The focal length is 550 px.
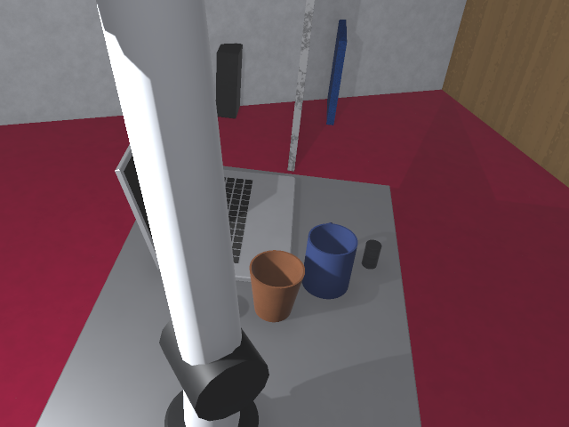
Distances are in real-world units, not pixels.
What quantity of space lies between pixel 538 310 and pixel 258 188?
164.2cm

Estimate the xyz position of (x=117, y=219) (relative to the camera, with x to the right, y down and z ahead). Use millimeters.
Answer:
(-756, 26, 2515)

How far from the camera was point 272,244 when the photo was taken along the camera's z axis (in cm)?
101.7

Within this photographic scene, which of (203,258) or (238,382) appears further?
(238,382)

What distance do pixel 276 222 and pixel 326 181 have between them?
20.6 centimetres

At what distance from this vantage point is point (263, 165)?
2.99 metres

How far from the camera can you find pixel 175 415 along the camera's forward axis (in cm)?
69.9

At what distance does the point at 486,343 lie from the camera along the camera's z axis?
6.952ft

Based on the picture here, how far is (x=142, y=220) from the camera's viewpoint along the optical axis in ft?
2.90

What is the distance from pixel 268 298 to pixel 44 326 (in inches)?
57.23

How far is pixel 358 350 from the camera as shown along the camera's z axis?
852 mm

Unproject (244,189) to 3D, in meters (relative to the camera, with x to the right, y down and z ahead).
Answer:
(-0.084, -0.049, 1.146)

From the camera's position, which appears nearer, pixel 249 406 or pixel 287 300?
pixel 249 406

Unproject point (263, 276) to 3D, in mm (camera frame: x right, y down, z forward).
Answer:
(-34, 102, 901)

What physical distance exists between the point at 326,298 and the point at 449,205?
6.777 feet

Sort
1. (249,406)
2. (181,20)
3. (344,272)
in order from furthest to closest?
(344,272) → (249,406) → (181,20)

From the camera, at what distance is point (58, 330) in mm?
1987

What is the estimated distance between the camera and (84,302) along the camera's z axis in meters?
2.10

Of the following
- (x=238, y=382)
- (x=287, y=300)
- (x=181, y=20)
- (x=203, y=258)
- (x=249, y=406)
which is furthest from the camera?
(x=287, y=300)

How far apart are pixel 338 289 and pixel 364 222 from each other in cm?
22.9

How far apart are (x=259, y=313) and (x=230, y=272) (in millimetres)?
374

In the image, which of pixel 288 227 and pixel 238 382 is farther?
pixel 288 227

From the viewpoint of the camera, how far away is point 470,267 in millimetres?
2469
